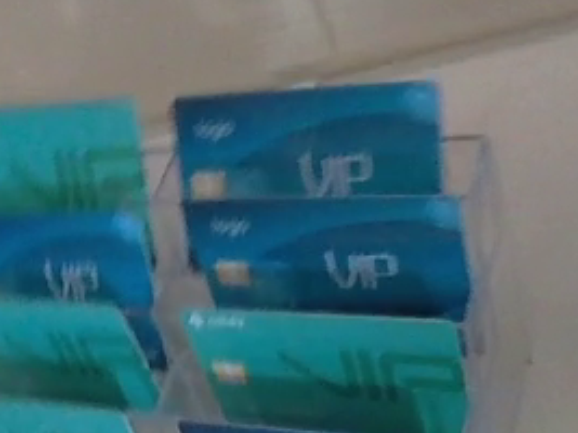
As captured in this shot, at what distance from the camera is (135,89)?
48.9cm

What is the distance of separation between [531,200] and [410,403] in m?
0.137

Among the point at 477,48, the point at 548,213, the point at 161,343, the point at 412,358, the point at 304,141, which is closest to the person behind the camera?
the point at 412,358

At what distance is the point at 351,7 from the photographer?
0.449 metres

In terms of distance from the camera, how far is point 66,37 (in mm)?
469

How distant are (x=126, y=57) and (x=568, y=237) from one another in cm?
26.3

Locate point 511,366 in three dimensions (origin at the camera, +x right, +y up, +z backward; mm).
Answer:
(75, -50, -279)

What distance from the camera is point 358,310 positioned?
24.5 cm

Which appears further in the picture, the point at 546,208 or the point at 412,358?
the point at 546,208

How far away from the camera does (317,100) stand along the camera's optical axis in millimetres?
245

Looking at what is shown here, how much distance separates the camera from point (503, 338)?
28.3cm

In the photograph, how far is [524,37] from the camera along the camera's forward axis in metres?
0.438

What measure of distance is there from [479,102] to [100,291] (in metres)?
0.203

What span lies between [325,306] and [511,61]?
20.9cm

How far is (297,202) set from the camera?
23.9cm

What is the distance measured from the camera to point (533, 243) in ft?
1.069

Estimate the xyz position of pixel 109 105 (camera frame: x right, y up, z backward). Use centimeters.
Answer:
(-5.5, 3.4, -27.5)

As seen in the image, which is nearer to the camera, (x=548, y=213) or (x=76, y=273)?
(x=76, y=273)

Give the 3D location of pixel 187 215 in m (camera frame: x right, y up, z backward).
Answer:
(-0.029, 0.000, -0.256)

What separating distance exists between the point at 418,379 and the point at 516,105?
19.3cm

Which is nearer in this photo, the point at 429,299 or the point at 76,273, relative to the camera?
the point at 429,299

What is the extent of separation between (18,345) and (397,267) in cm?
13.8

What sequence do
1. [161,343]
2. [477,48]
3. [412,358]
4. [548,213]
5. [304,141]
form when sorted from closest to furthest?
[412,358]
[304,141]
[161,343]
[548,213]
[477,48]
